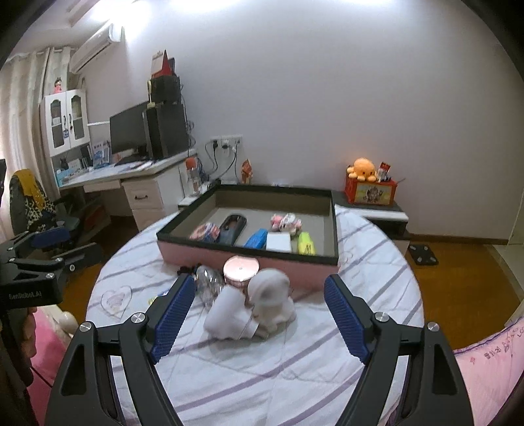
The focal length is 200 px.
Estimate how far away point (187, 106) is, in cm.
125.4
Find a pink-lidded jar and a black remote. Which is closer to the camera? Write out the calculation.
Pink-lidded jar: at (240, 270), depth ~ 23.7 cm
Black remote: at (232, 225), depth ~ 38.6 cm
Depths: 23.7 < 38.6
Closer: pink-lidded jar
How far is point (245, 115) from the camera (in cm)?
123.3
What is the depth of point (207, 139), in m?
1.368
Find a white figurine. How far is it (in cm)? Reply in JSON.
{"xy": [272, 295], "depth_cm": 19.6}
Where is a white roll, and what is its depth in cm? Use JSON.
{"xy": [229, 316], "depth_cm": 19.1}
